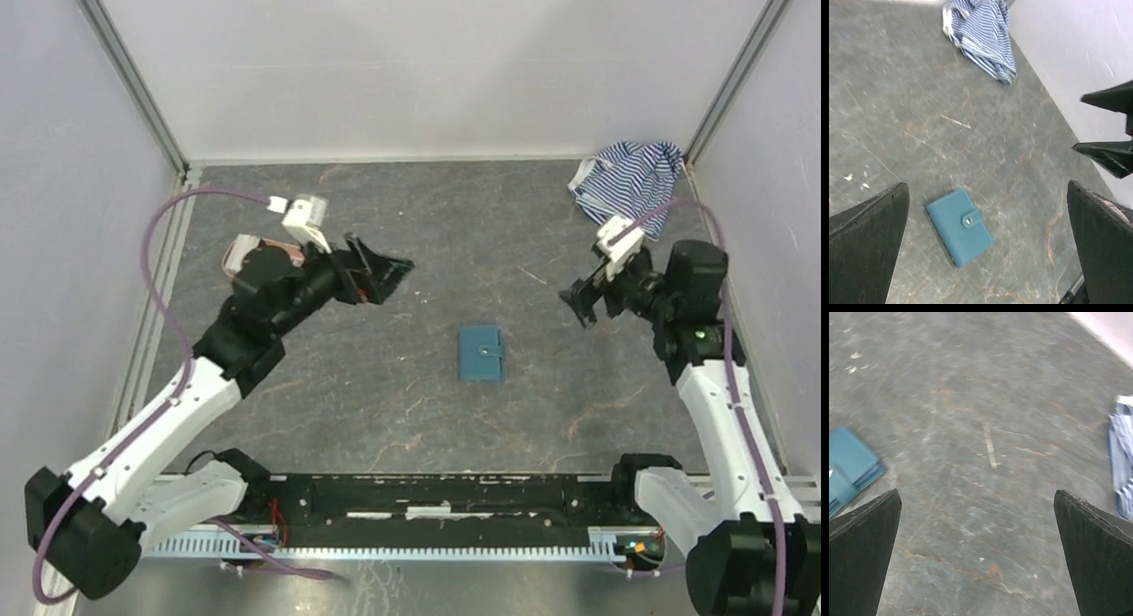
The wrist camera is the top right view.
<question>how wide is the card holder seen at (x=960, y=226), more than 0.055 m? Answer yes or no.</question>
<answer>yes</answer>
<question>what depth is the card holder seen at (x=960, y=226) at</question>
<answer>0.425 m, roughly.</answer>
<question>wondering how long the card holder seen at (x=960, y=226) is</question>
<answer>Best guess, 0.105 m.</answer>
